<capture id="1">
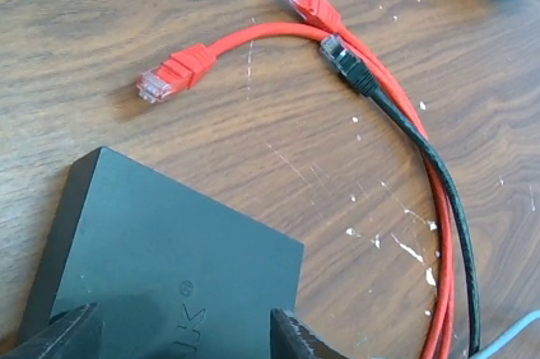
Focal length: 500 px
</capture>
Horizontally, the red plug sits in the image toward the left.
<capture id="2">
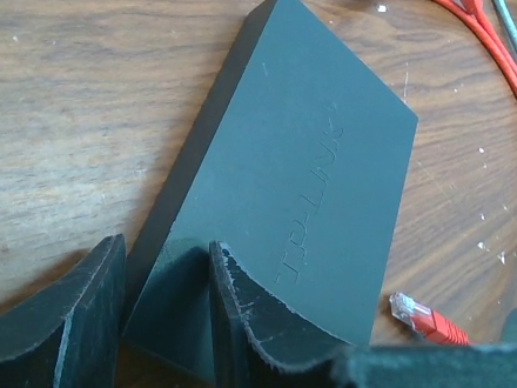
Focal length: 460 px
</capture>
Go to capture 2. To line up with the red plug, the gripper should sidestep right.
